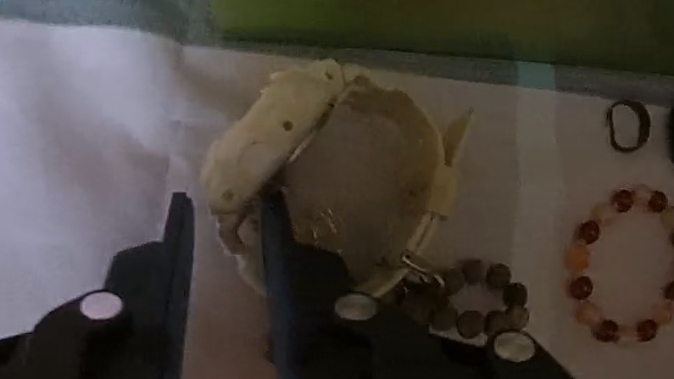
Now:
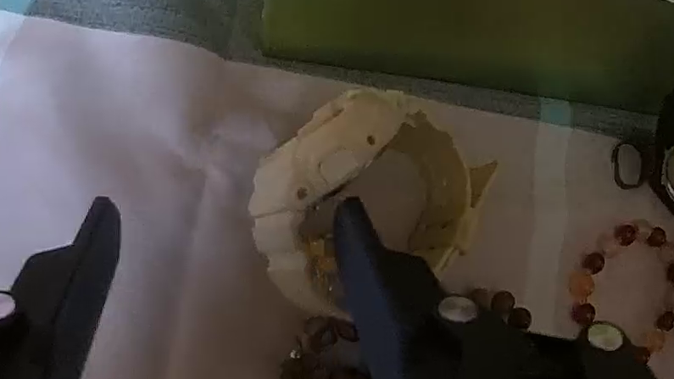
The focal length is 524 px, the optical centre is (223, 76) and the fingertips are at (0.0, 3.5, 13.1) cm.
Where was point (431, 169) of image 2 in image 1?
[409, 138]
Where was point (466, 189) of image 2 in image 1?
[439, 157]
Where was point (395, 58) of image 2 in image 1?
[360, 30]
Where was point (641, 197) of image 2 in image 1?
[640, 161]
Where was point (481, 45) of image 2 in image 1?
[443, 8]
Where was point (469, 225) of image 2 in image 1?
[446, 192]
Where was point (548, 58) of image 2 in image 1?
[523, 19]
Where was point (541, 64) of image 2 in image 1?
[516, 25]
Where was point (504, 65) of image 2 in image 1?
[477, 30]
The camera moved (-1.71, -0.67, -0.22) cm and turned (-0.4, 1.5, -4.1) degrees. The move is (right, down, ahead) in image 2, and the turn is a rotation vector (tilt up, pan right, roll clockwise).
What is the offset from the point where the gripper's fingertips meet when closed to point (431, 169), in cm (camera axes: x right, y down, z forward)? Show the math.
Same point in image 1: (409, 138)
Lens distortion: too large to triangulate
Depth by eye ≈ 14.7 cm
Right of the camera ≈ 6.2 cm
Down from the camera ≈ 2.8 cm
From the fingertips = (right, down, depth) − fingertips = (6.2, 2.8, 14.7) − (0.0, 3.5, 13.1) = (6.2, -0.7, 1.6) cm
Would closing now pinch that exact spot? no
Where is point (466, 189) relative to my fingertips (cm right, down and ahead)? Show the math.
Same point in image 1: (439, 157)
Lens distortion: too large to triangulate
Depth by eye ≈ 13.7 cm
Right of the camera ≈ 7.0 cm
Down from the camera ≈ 3.3 cm
From the fingertips = (right, down, depth) − fingertips = (7.0, 3.3, 13.7) − (0.0, 3.5, 13.1) = (7.0, -0.2, 0.6) cm
Would closing now pinch that exact spot? no
